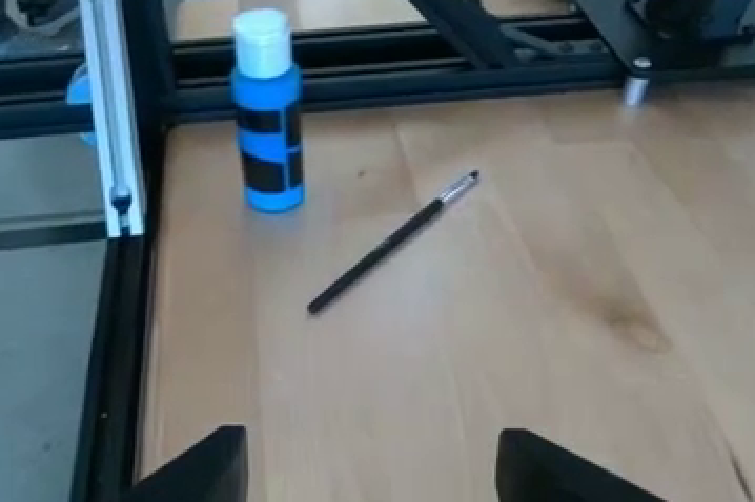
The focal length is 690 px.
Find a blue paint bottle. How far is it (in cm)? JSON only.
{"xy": [268, 112], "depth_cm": 33.0}
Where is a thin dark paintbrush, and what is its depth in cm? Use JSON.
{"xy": [396, 242], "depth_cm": 35.5}
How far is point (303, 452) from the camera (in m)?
0.280
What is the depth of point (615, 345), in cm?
31.0
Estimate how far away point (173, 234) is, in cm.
37.3
